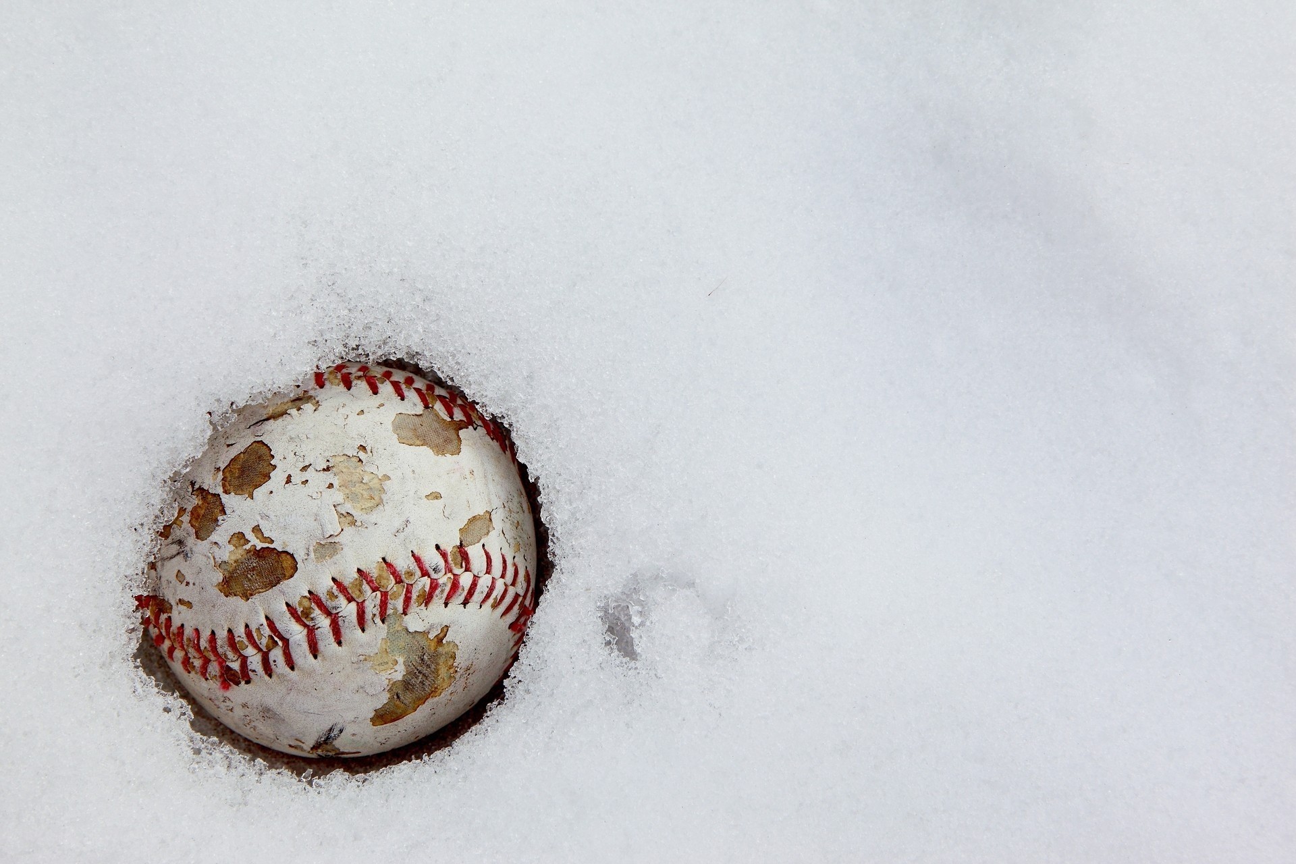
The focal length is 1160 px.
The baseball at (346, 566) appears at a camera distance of 21 cm.
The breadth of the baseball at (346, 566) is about 7 cm.
